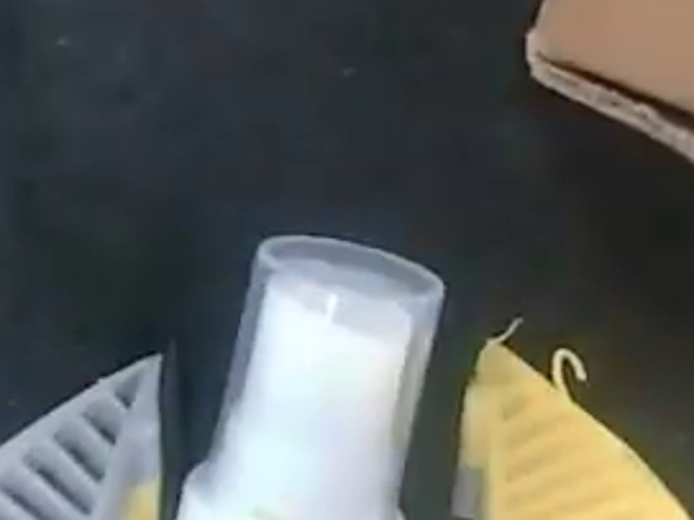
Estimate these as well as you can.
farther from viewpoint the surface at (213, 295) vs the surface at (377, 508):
The surface at (213, 295).
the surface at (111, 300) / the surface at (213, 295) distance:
1.3 cm.
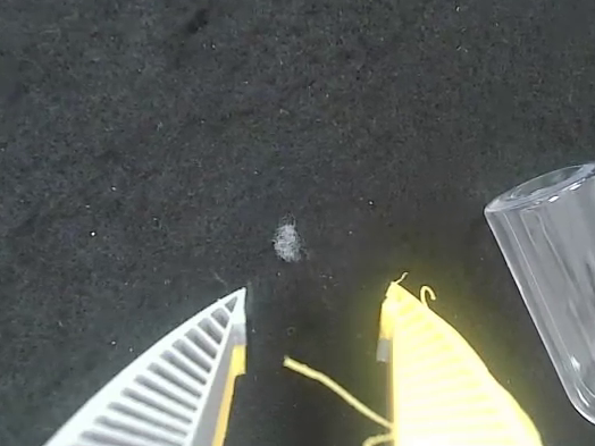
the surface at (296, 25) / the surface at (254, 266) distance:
8.4 cm.
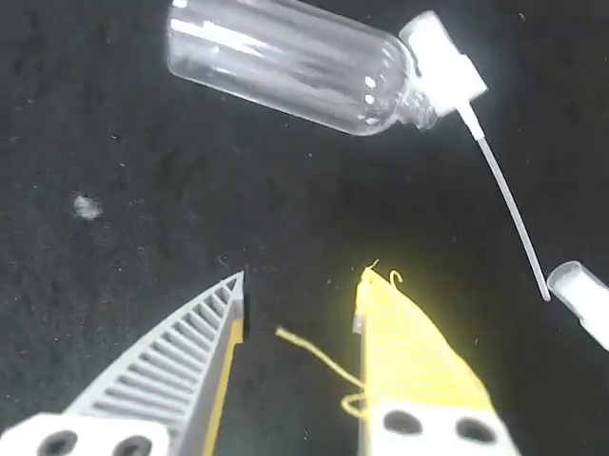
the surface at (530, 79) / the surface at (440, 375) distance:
17.2 cm.
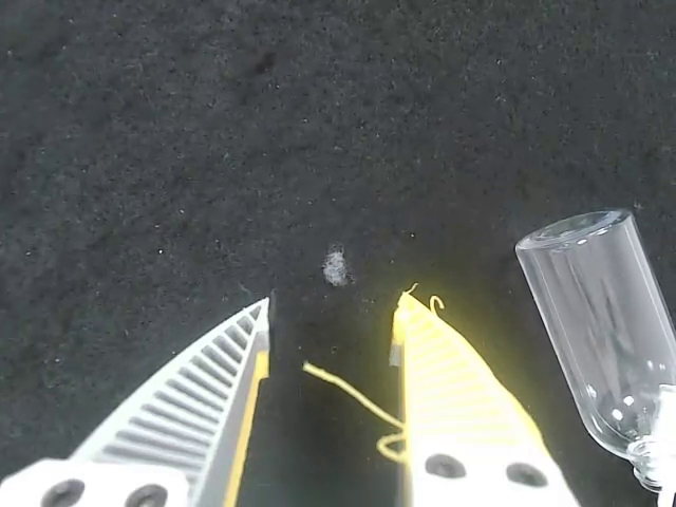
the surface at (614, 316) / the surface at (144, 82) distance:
18.5 cm.
